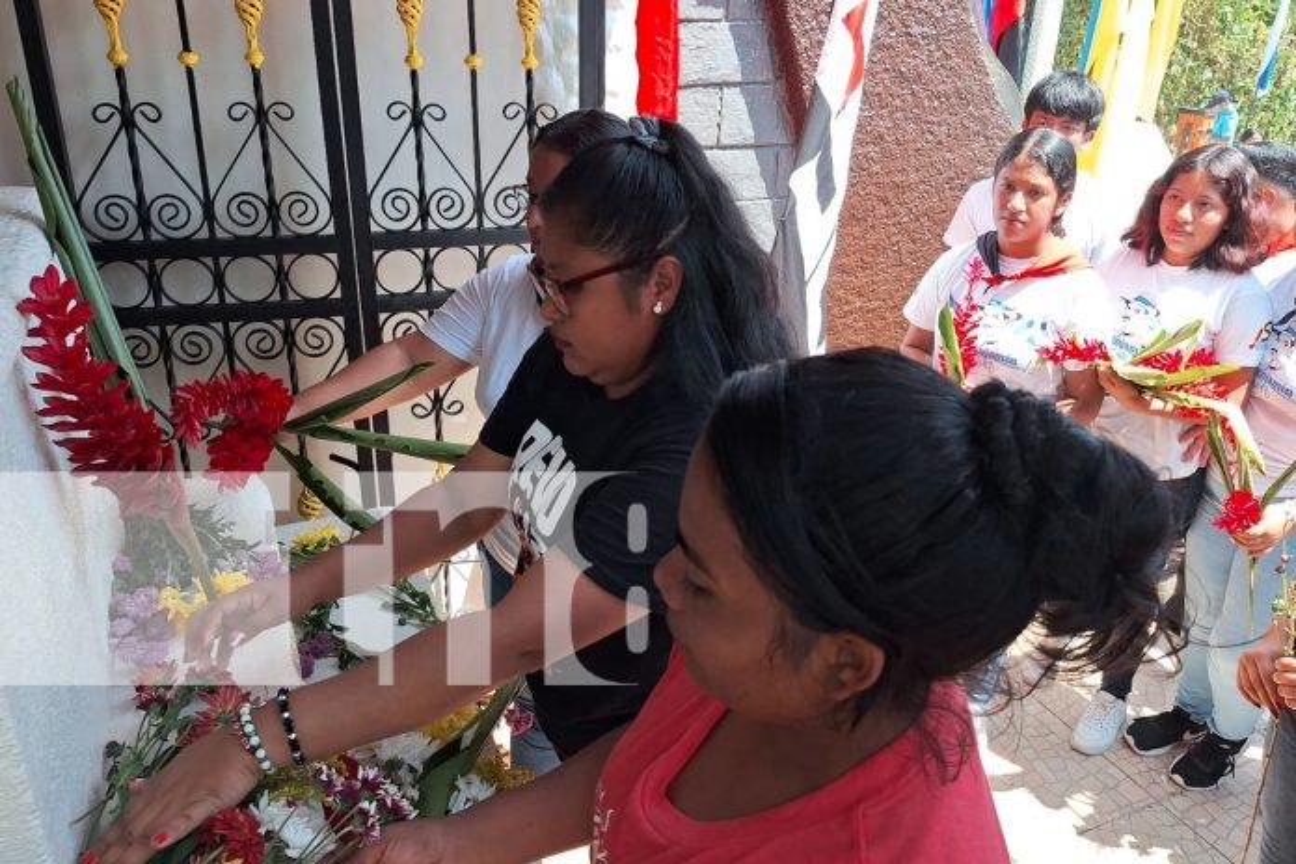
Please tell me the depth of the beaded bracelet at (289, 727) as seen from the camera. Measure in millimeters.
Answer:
Approx. 1382 millimeters.
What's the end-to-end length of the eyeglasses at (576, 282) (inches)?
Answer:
Approx. 4.7 inches.
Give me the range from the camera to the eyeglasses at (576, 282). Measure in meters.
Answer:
Approx. 1.501 meters.
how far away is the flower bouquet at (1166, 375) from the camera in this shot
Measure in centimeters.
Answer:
Approx. 248.5 centimeters.
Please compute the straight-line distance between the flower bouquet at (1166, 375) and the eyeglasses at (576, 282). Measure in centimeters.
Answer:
Approx. 130.5 centimeters.
